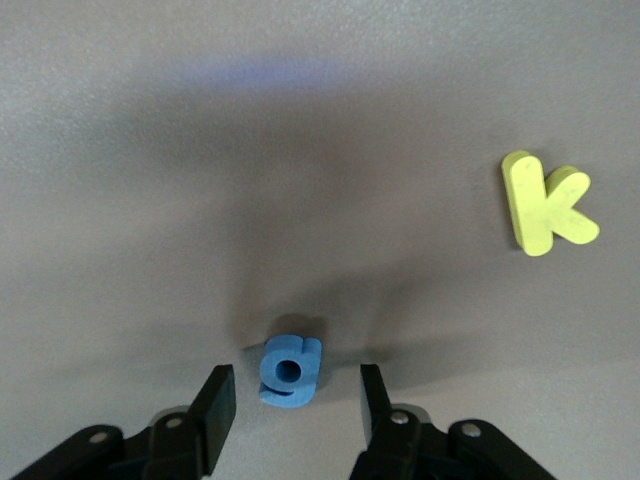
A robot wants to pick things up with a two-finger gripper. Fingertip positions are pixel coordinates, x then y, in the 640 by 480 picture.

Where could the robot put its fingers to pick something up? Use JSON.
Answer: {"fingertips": [[234, 357], [345, 375]]}

